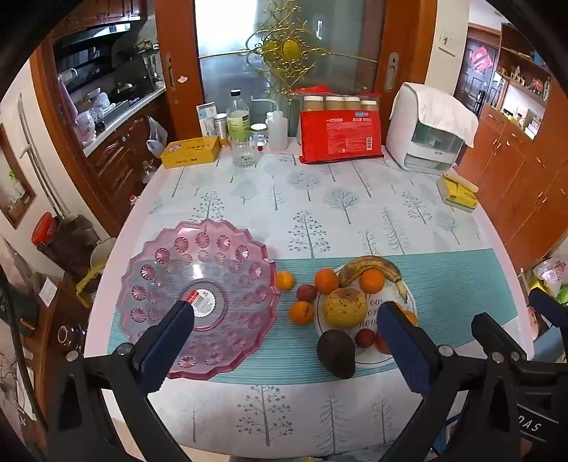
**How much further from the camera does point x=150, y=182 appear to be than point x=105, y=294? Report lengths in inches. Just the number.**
8.9

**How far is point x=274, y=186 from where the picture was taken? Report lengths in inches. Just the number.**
21.8

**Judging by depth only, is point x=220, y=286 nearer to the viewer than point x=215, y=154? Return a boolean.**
true

